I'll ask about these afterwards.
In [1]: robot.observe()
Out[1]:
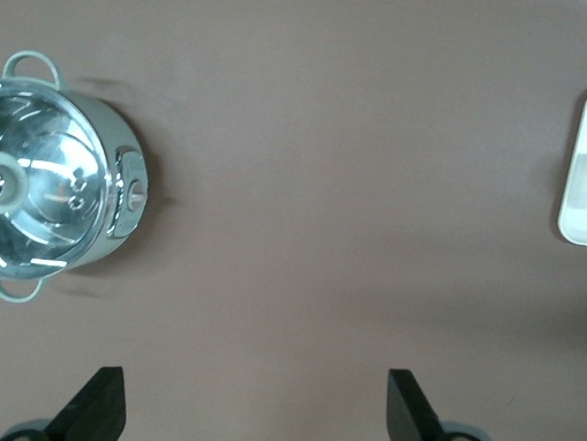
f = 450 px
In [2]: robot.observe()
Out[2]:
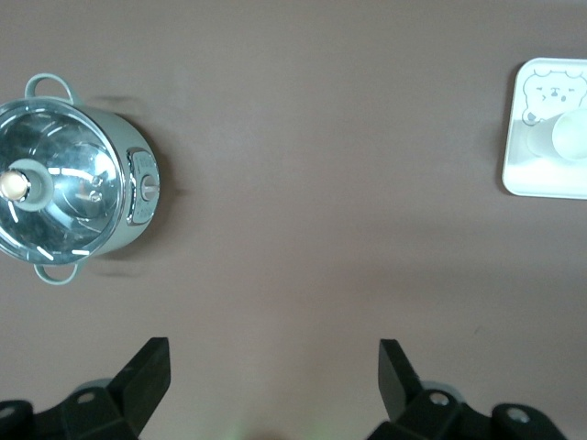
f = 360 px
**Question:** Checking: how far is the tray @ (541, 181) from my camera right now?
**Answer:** 59.7 cm

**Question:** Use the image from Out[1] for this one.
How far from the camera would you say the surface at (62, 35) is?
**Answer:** 63.6 cm

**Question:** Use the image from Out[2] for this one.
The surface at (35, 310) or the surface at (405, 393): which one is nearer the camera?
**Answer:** the surface at (405, 393)

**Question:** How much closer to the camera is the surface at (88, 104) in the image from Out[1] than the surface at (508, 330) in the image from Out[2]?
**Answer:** 9.3 cm

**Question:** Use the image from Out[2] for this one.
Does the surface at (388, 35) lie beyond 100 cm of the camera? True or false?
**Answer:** false

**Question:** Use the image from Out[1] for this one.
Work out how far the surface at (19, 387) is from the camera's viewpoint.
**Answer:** 69.9 cm

